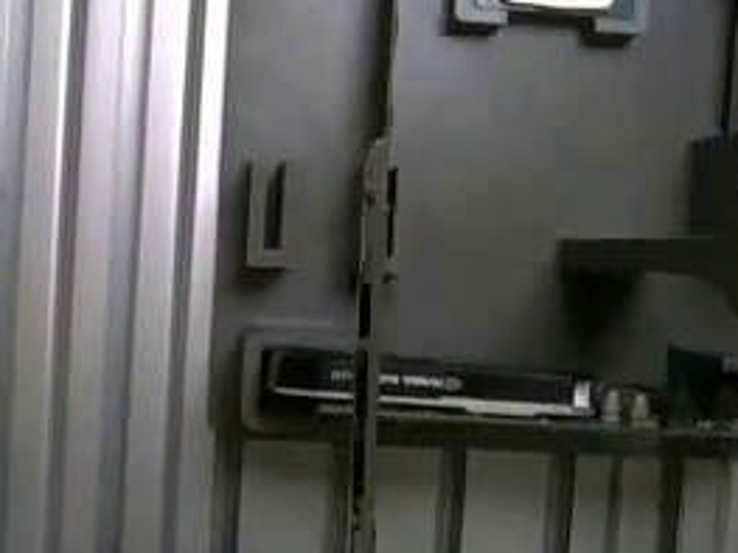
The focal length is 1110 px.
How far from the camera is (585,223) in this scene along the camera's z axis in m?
0.389

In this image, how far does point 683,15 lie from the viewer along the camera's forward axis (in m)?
0.394

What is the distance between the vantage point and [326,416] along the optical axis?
334mm

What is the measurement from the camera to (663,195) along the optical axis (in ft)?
1.290

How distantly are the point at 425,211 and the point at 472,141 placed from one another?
2.9 centimetres

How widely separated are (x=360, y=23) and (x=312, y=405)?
141 mm

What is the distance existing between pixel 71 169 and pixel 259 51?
0.075 m

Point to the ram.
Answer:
(366, 478)

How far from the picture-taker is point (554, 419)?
311 mm

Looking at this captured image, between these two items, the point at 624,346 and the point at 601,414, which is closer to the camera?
the point at 601,414

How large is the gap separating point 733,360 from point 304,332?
137 millimetres

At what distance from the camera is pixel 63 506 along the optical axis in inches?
14.41

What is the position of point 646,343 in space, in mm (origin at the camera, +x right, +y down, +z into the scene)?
(96, 24, 393)

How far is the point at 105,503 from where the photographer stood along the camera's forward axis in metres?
0.368

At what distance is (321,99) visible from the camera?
0.376 meters

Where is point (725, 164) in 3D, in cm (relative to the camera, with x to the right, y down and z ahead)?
(11.4, -3.6, 37.0)

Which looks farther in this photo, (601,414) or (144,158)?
(144,158)
